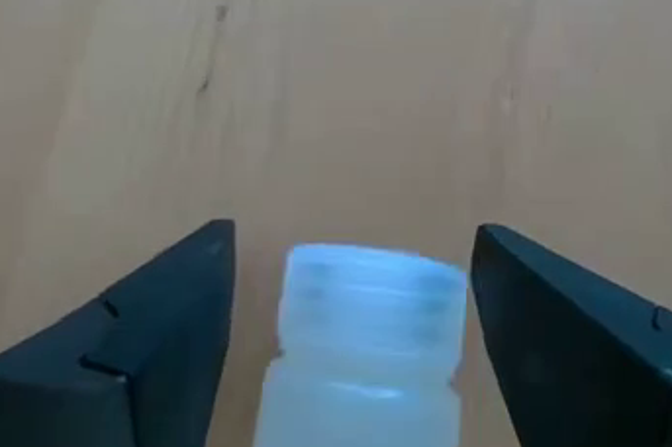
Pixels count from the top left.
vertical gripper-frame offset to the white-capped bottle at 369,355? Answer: 0.7cm down
